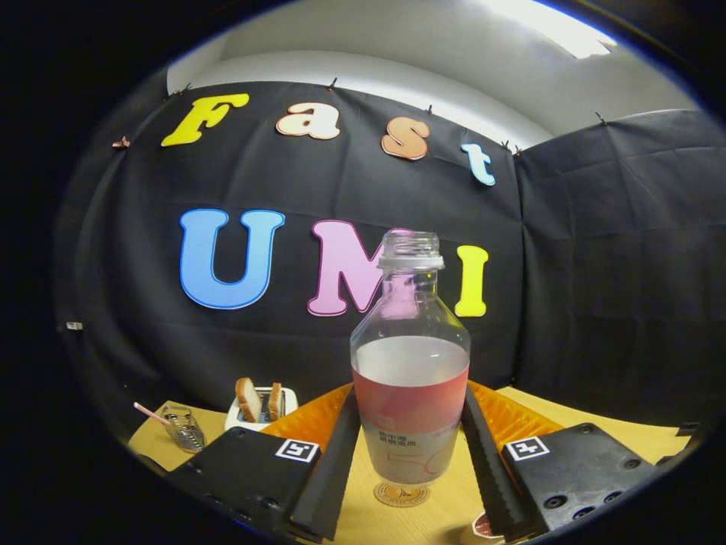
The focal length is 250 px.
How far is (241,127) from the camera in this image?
61.1cm

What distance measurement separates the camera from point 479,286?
853mm

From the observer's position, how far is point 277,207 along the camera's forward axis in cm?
63.6

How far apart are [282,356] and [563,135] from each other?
171.5 cm

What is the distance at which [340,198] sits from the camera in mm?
703

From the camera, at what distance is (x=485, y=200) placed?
36.71 inches

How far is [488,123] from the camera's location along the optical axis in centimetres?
110.7

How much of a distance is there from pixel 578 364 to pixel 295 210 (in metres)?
1.224

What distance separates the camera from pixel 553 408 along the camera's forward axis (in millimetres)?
436

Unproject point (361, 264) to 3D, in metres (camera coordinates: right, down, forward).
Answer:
(-0.004, -0.026, 0.699)

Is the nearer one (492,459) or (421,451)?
(492,459)

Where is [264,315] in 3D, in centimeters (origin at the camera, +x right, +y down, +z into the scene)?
(-25.6, 11.9, 59.0)

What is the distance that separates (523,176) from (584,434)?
57.02 inches

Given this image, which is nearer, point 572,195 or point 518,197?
point 572,195

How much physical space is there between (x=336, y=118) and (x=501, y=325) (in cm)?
113.5

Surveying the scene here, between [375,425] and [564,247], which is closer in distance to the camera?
[375,425]

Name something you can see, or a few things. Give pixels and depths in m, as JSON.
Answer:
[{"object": "bottle", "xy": [410, 378], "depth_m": 0.094}]

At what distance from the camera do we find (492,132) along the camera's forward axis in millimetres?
1100
